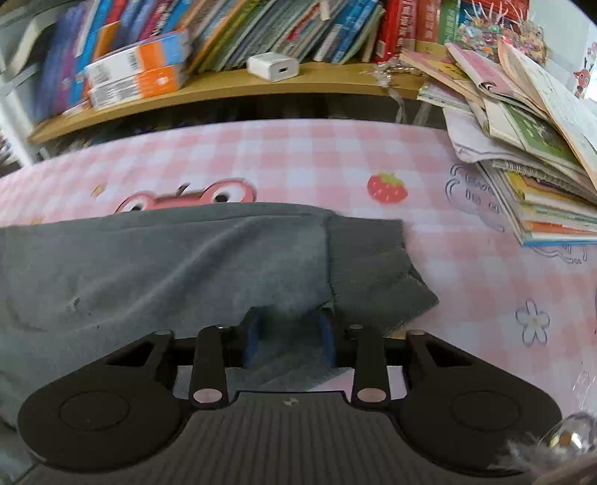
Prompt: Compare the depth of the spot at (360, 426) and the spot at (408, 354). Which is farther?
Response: spot at (408, 354)

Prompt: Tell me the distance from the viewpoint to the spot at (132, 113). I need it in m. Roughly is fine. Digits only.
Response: 0.31

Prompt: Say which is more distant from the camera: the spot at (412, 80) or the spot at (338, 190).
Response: spot at (412, 80)

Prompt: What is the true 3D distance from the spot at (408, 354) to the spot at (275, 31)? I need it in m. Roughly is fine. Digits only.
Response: 0.38

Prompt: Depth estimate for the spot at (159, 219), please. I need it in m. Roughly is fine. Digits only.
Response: 0.19

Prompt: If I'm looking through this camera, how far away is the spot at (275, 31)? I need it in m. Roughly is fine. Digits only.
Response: 0.29

